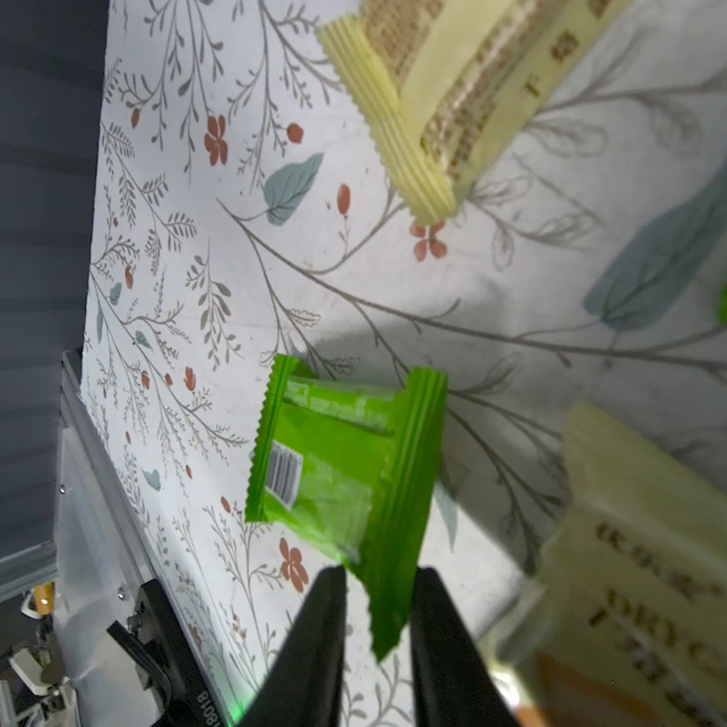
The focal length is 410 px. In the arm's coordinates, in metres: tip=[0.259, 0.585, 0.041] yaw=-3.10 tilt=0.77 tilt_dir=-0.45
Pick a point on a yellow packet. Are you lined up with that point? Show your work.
Yellow packet: at (449, 69)
Where the gripper would land if it went straight down: (438, 543)
Error right in the picture: about 0.010 m
Error up in the picture: about 0.105 m
Picture right, in the arm's axes = (cos(yaw), sin(yaw)) = (cos(-3.10), sin(-3.10)) = (-0.999, -0.042)
Picture up, in the arm's axes = (-sin(yaw), cos(yaw)) = (0.042, -0.999)
Move = error right * picture right + error up * picture up = 0.010 * (-0.999, -0.042) + 0.105 * (0.042, -0.999) = (-0.006, -0.105) m
Target = tip + move = (0.259, 0.585) + (-0.006, -0.105) = (0.253, 0.480) m
Length of the move = sqrt((-0.006)^2 + (-0.105)^2) = 0.105 m
Lined up (within 0.02 m)? 0.105 >= 0.02, so no
